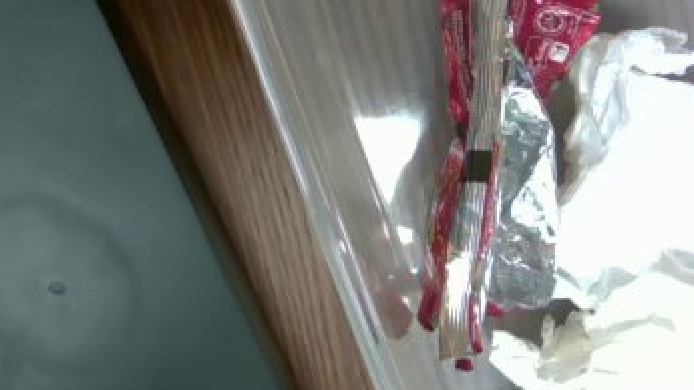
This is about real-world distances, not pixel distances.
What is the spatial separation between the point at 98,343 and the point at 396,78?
18.1 centimetres

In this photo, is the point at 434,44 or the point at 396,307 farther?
the point at 396,307

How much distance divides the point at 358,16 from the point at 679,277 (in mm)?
148

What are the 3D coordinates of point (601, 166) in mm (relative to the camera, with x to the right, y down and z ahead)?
(81, -9, 224)

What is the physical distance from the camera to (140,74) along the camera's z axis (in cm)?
25.3

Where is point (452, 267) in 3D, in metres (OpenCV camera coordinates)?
(0.032, 0.023, 0.211)

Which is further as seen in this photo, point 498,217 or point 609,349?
point 609,349

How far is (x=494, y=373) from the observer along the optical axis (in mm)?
287

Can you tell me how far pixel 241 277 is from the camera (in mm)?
282

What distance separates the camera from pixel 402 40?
0.252m

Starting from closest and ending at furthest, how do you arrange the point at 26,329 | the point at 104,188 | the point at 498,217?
1. the point at 498,217
2. the point at 104,188
3. the point at 26,329

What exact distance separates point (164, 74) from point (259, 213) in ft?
0.230

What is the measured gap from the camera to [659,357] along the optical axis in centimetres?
25.4

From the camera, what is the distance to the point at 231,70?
254 mm

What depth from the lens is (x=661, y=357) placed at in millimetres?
254

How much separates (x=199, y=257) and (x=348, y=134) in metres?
0.084

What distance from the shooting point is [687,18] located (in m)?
0.251

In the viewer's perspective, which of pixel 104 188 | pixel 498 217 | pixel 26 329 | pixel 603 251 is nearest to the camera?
pixel 498 217

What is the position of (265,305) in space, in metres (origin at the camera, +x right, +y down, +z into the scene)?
(-0.037, 0.049, 0.285)

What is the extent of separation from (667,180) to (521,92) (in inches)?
2.60

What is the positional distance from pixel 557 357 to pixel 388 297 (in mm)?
68

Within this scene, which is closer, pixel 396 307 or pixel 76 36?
pixel 76 36

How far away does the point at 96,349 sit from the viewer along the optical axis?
29.1cm
